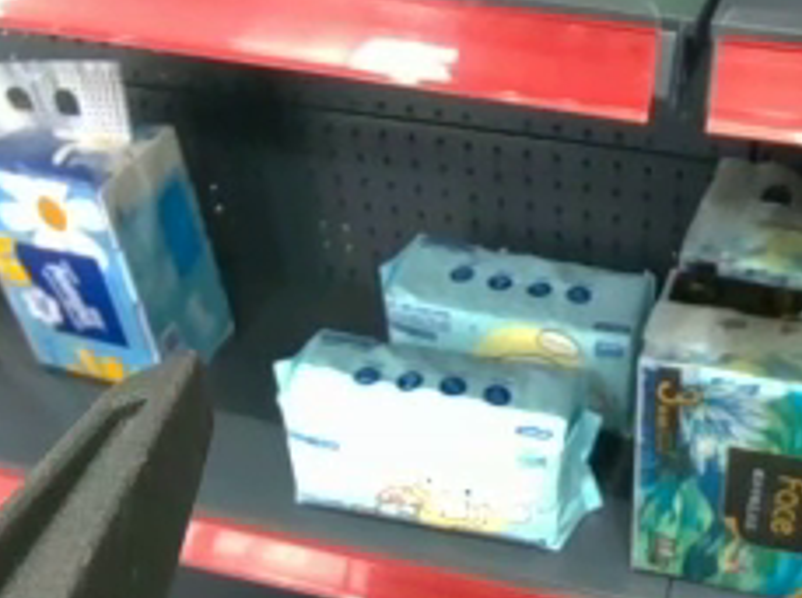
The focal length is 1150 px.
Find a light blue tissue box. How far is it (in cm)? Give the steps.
Pixel: (443, 438)
Edge pixels: (281, 409), (585, 464)
Span in the image = sqrt((585 - 281)^2 + (464 - 409)^2) = 309 px
True span ≈ 19.8 cm
Depth = focal length * true span / span in the image = 1150 * 19.8 / 309 = 73.7 cm
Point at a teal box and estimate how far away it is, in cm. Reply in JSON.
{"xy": [75, 204], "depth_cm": 76.6}
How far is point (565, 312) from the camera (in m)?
0.795
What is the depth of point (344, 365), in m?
0.757
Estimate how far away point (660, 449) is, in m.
0.675
